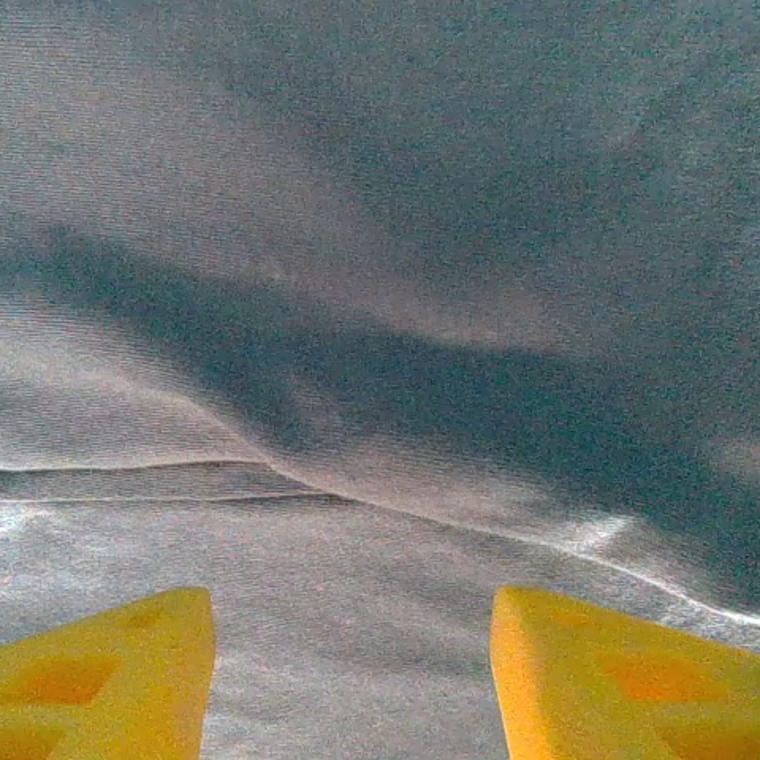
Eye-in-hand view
<question>Which vertical way does the arm shift, in its camera's picture, to aim straight at the grey cloth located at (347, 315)?</question>
<answer>up</answer>
<question>What's the forward offset of the grey cloth from the fingertips along the tool axis, in inches?</question>
<answer>2.2 inches</answer>
